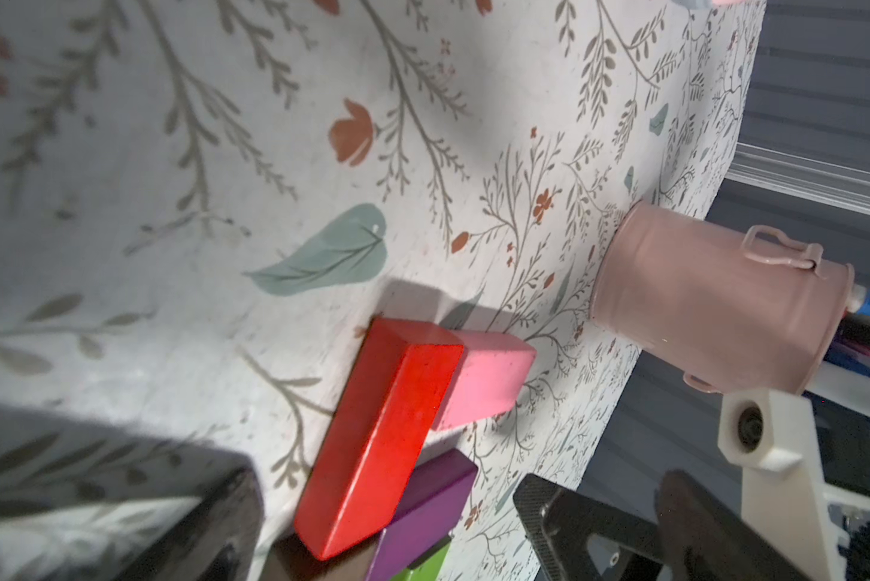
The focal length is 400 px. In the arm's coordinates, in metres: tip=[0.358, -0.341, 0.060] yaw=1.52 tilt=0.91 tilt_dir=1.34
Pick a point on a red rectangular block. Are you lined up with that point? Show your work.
Red rectangular block: at (409, 355)
Going straight down, the gripper lands at: (392, 430)
Offset right in the picture ~ 0.009 m
Offset up in the picture ~ 0.019 m
Picture right, in the arm's axes = (cos(yaw), sin(yaw)) = (cos(1.52), sin(1.52)) = (0.051, 0.999)
Picture up, in the arm's axes = (-sin(yaw), cos(yaw)) = (-0.999, 0.051)
Move = offset right * picture right + offset up * picture up = 0.009 * (0.051, 0.999) + 0.019 * (-0.999, 0.051) = (-0.019, 0.010) m
Target = tip + move = (0.358, -0.341) + (-0.019, 0.010) = (0.339, -0.331) m
Distance to move = sqrt((-0.019)**2 + 0.010**2) = 0.021 m
Lined up (within 0.02 m)? 0.021 >= 0.02, so no
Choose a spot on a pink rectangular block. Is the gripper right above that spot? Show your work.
Pink rectangular block: at (496, 363)
Going straight down, the gripper lands at: (392, 430)
Offset right in the picture ~ 0.047 m
Offset up in the picture ~ -0.014 m (measured in the arm's xy plane; from this camera angle, the point appears above the landing spot)
Picture right, in the arm's axes = (cos(yaw), sin(yaw)) = (cos(1.52), sin(1.52)) = (0.051, 0.999)
Picture up, in the arm's axes = (-sin(yaw), cos(yaw)) = (-0.999, 0.051)
Move = offset right * picture right + offset up * picture up = 0.047 * (0.051, 0.999) + (-0.014) * (-0.999, 0.051) = (0.016, 0.046) m
Target = tip + move = (0.358, -0.341) + (0.016, 0.046) = (0.374, -0.295) m
Distance to move = sqrt(0.016**2 + 0.046**2) = 0.049 m
Lined up (within 0.02 m)? 0.049 >= 0.02, so no
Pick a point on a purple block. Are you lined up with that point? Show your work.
Purple block: at (429, 512)
Going straight down, the gripper lands at: (392, 430)
Offset right in the picture ~ 0.011 m
Offset up in the picture ~ -0.060 m
Picture right, in the arm's axes = (cos(yaw), sin(yaw)) = (cos(1.52), sin(1.52)) = (0.051, 0.999)
Picture up, in the arm's axes = (-sin(yaw), cos(yaw)) = (-0.999, 0.051)
Move = offset right * picture right + offset up * picture up = 0.011 * (0.051, 0.999) + (-0.060) * (-0.999, 0.051) = (0.061, 0.008) m
Target = tip + move = (0.358, -0.341) + (0.061, 0.008) = (0.419, -0.333) m
Distance to move = sqrt(0.061**2 + 0.008**2) = 0.062 m
Lined up (within 0.02 m)? 0.062 >= 0.02, so no
